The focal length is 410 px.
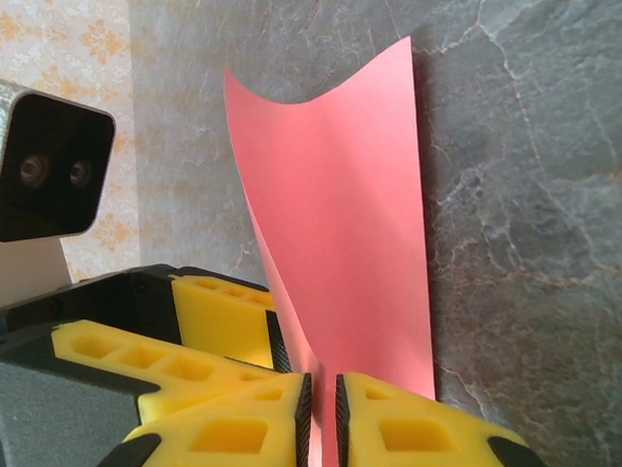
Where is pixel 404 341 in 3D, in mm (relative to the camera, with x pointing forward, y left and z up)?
(107, -24, -28)

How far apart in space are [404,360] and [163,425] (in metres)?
0.063

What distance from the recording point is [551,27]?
72mm

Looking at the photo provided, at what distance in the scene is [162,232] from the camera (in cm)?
43.7

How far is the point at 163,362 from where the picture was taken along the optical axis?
97 millimetres

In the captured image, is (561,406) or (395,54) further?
(395,54)

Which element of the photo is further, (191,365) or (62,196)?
(62,196)

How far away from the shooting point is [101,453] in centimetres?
8.5

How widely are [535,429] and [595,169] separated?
0.168ft

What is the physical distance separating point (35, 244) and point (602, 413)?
16.4 cm

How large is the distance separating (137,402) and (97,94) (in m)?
0.647

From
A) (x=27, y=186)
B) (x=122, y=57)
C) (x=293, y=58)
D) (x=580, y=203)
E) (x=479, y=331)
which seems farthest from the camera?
(x=122, y=57)

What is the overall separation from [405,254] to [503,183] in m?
0.032

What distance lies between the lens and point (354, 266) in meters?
0.119

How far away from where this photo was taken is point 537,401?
0.079 metres

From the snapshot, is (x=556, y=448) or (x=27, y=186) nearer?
(x=556, y=448)

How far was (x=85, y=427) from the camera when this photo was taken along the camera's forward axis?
0.277 feet

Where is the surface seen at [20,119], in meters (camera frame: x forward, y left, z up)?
(0.108, 0.075, 0.029)

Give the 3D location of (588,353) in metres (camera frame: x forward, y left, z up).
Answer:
(0.069, -0.048, -0.021)

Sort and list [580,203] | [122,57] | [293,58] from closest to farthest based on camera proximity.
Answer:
1. [580,203]
2. [293,58]
3. [122,57]

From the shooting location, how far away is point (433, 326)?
0.102 meters

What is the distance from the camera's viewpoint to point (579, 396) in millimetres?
71

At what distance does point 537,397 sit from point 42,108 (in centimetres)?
13.9
